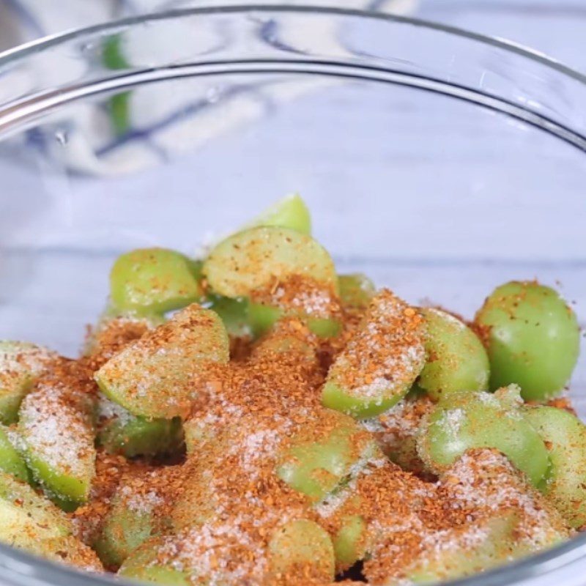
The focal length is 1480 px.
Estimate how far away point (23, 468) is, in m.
0.430
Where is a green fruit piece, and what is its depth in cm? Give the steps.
Pixel: (483, 431)
Edge pixels: (428, 423), (542, 441)
Apparent span = sqrt((542 - 428)^2 + (441 - 423)^2) = 115 px
Real span: about 3.3 cm
Depth = focal length * real span / apparent span = 1480 * 3.3 / 115 = 42.5 cm
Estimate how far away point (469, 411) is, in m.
0.426
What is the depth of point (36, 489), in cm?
43.2
